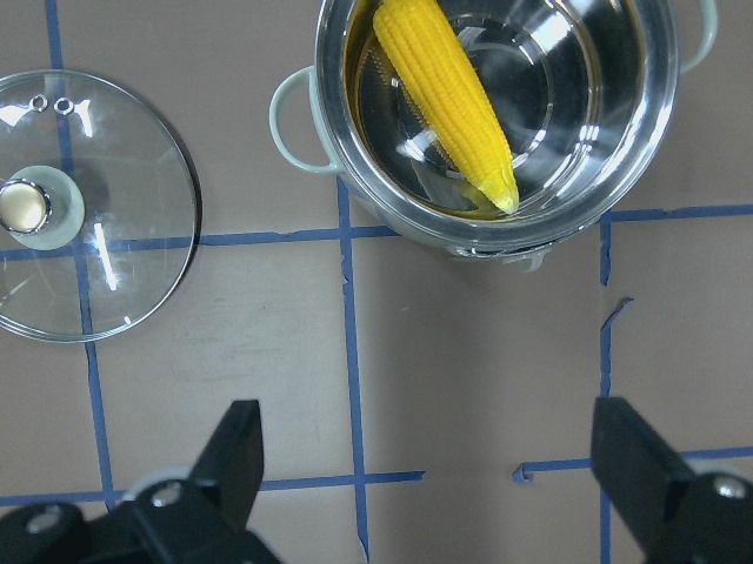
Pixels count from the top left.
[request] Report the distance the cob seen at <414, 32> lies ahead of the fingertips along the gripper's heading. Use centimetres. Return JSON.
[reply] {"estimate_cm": 27.6}
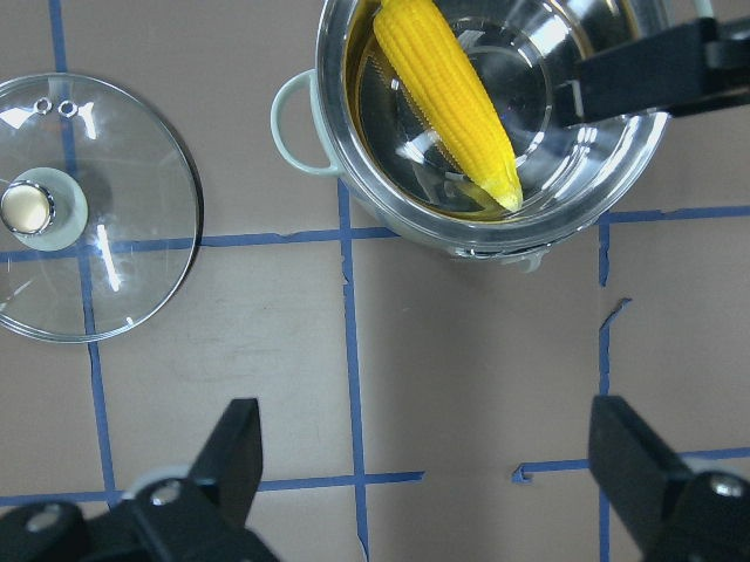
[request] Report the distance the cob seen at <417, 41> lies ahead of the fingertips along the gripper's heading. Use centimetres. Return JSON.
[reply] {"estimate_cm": 27.8}
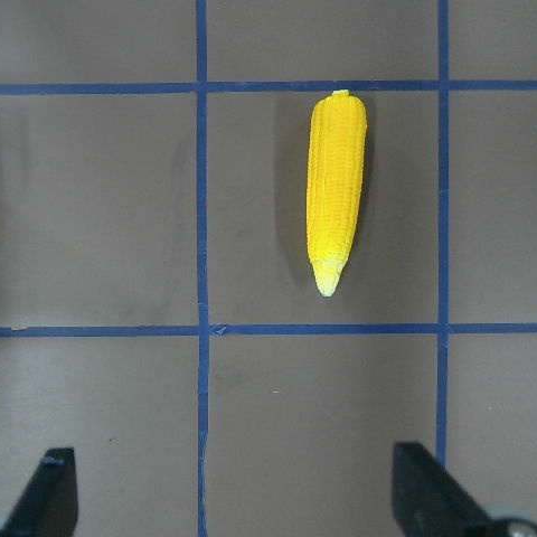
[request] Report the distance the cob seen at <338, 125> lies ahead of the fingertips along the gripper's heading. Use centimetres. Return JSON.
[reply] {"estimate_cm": 32.0}
